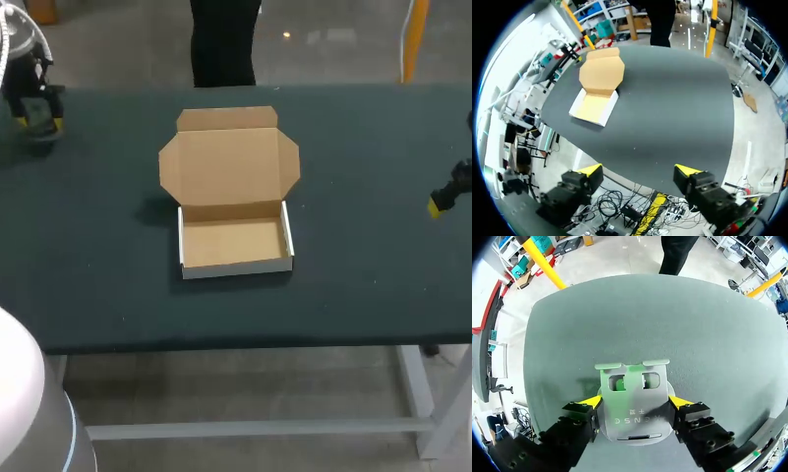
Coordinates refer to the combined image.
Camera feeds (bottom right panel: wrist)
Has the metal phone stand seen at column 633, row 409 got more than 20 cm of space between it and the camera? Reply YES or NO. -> NO.
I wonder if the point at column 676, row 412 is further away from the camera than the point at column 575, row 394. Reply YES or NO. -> NO.
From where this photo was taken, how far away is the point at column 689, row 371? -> It's about 15.0 cm away.
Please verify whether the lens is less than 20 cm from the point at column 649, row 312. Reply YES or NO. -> YES.
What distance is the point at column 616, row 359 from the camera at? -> 15.5 cm or so.
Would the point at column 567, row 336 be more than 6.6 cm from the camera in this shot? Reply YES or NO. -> YES.
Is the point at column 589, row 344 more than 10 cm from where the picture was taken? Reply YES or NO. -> YES.
